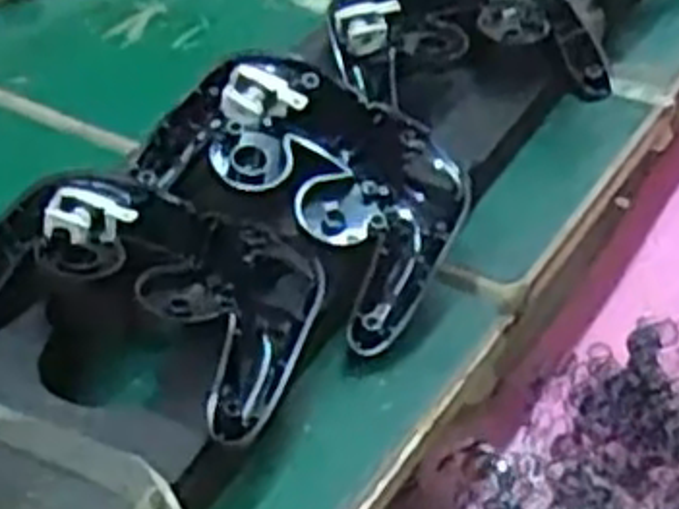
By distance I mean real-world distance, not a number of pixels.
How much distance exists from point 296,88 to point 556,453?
21.0 centimetres

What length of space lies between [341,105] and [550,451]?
190 millimetres

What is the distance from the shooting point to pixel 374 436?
48.4cm

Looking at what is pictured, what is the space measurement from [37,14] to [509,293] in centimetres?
37.9

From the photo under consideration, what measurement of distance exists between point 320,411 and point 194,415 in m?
0.06

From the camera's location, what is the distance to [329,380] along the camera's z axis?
50.0cm

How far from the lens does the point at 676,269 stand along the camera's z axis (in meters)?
0.71

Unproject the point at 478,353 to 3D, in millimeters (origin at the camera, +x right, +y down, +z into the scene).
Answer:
(58, 42, 527)

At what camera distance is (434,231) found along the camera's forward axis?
1.730ft

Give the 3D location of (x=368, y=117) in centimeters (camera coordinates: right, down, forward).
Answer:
(1.3, -6.3, 54.9)

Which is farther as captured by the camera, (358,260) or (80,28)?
(80,28)

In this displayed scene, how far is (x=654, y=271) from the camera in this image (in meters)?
0.71

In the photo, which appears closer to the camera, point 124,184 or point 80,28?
point 124,184

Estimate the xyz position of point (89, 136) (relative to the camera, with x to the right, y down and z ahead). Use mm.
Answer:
(-135, -64, 639)

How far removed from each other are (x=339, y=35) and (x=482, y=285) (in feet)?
0.53

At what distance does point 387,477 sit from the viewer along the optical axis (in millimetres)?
470

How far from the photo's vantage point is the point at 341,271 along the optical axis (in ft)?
1.66

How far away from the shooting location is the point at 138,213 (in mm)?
499

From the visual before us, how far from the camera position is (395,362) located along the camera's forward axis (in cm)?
51.3

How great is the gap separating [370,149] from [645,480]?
7.74 inches
